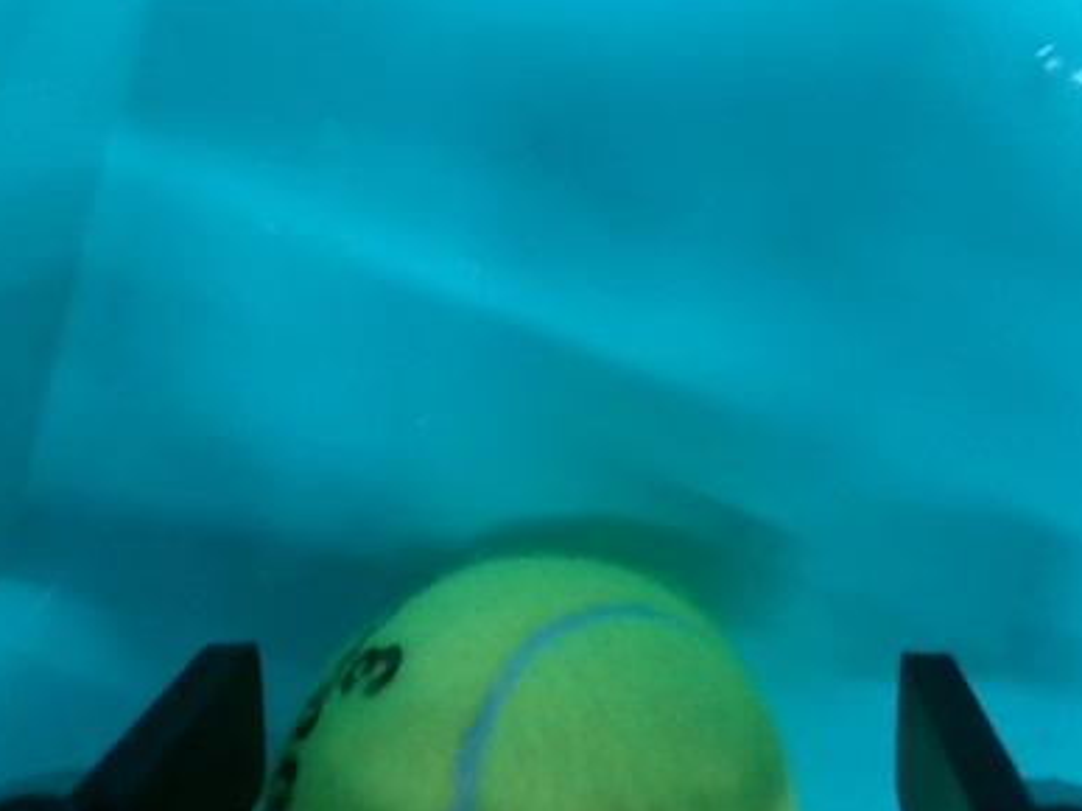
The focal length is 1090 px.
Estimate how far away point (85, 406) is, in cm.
15.5
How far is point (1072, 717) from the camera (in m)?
0.17
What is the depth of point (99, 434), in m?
0.16
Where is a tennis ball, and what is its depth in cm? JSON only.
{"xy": [538, 762], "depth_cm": 12.7}
